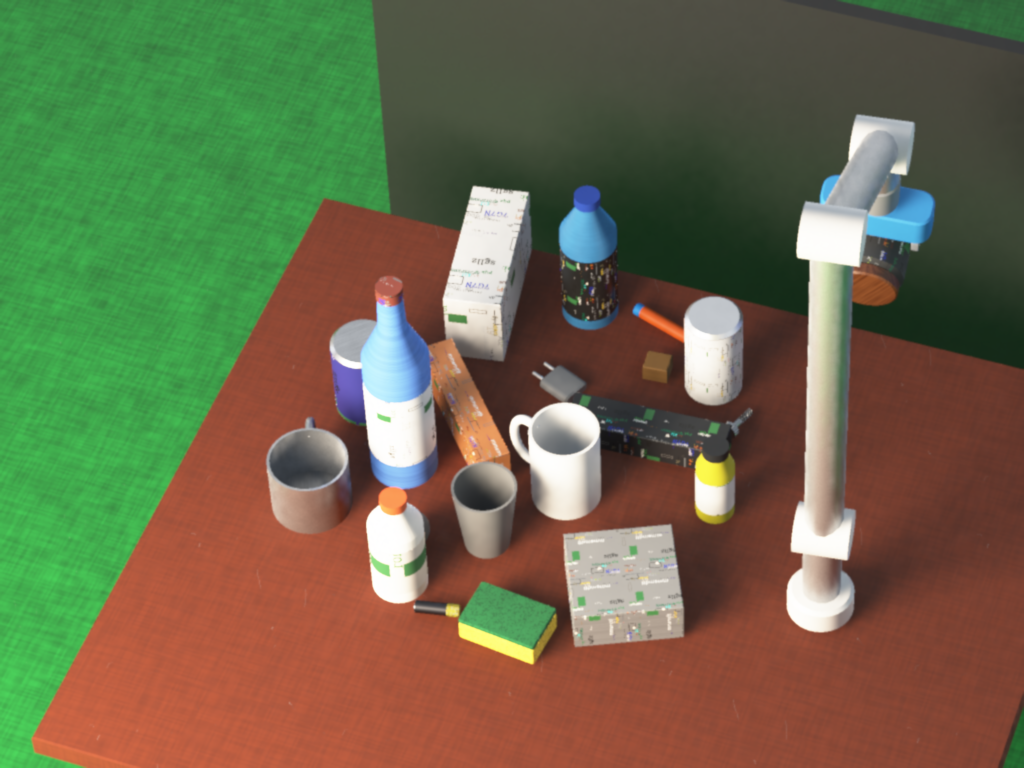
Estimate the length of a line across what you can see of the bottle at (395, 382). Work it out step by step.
Physical size ≈ 7.6 cm
Opposite edges: (363, 385), (431, 379)
Apparent size = sqrt((431 - 363)^2 + (385 - 379)^2) = 68 px
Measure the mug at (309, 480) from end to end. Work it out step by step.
Physical size ≈ 11.9 cm
Opposite edges: (303, 428), (316, 532)
Apparent size = sqrt((316 - 303)^2 + (532 - 428)^2) = 105 px
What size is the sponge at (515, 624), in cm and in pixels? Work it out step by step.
Physical size ≈ 9.6 cm
Opposite edges: (466, 606), (548, 637)
Apparent size = sqrt((548 - 466)^2 + (637 - 606)^2) = 88 px
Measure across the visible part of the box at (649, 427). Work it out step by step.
Physical size ≈ 5.7 cm
Opposite edges: (644, 457), (654, 408)
Apparent size = sqrt((654 - 644)^2 + (457 - 408)^2) = 50 px
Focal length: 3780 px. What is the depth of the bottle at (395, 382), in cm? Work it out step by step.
Depth = focal length * physical size / apparent size = 3780 * 7.6 / 68 = 422.5 cm
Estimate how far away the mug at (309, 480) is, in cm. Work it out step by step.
Depth = focal length * physical size / apparent size = 3780 * 11.9 / 105 = 428.4 cm
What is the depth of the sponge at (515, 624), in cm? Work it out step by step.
Depth = focal length * physical size / apparent size = 3780 * 9.6 / 88 = 412.4 cm
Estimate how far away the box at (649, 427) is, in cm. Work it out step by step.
Depth = focal length * physical size / apparent size = 3780 * 5.7 / 50 = 430.9 cm
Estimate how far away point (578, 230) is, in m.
4.318
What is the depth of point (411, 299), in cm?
446.9
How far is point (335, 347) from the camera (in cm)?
427.7
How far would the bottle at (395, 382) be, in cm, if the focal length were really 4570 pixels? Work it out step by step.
Depth = focal length * physical size / apparent size = 4570 * 7.6 / 68 = 510.8 cm
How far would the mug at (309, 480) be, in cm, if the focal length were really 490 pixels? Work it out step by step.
Depth = focal length * physical size / apparent size = 490 * 11.9 / 105 = 55.5 cm
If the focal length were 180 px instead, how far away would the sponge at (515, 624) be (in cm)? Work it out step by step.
Depth = focal length * physical size / apparent size = 180 * 9.6 / 88 = 19.6 cm
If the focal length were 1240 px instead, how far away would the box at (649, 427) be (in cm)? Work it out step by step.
Depth = focal length * physical size / apparent size = 1240 * 5.7 / 50 = 141.4 cm
